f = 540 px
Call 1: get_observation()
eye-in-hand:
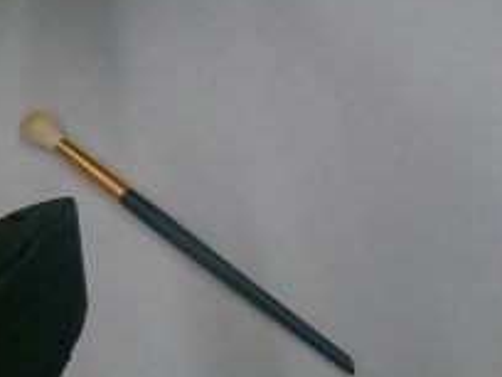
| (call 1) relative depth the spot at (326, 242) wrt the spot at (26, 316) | 140 mm |
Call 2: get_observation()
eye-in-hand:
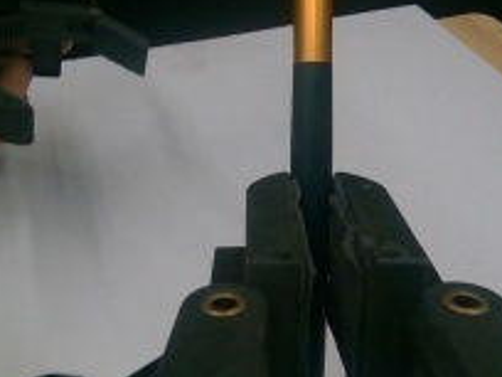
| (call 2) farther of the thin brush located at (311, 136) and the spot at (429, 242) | The spot at (429, 242) |
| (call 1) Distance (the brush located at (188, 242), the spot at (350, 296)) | 66 mm |
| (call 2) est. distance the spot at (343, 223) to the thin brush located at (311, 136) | 15 mm |
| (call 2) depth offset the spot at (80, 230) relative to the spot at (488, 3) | -1009 mm |
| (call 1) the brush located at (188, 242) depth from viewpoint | 206 mm |
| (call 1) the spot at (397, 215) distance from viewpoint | 220 mm |
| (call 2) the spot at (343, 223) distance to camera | 82 mm |
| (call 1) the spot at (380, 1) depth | 259 mm |
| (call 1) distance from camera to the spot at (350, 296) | 207 mm |
